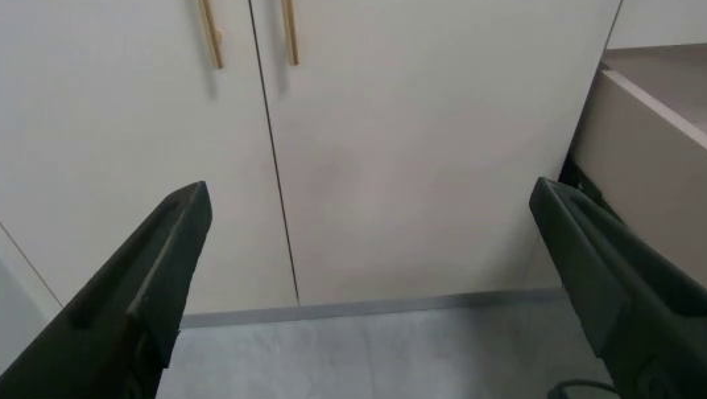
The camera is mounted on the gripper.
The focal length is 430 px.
Estimate how far the point at column 385, row 344 lies from the point at column 459, row 75 in the physical scene. [cm]
51.1 cm.
From the camera, how far is the cabinet doors at column 381, row 128 in cm?
53.1 cm.
quick q: the point at column 240, row 238 farther from cam than the point at column 459, row 75?
Yes.
